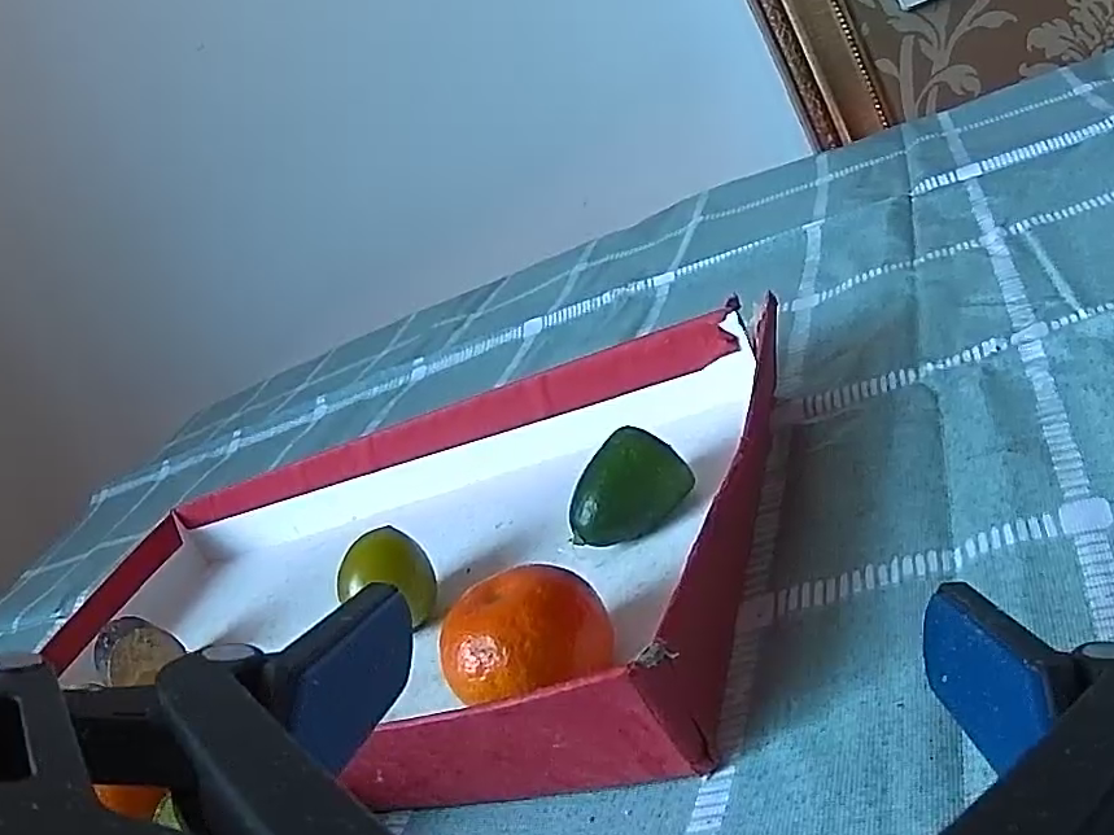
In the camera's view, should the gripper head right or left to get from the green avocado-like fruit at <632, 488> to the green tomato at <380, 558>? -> left
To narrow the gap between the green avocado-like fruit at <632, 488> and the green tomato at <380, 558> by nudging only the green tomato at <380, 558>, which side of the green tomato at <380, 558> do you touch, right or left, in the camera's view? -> left
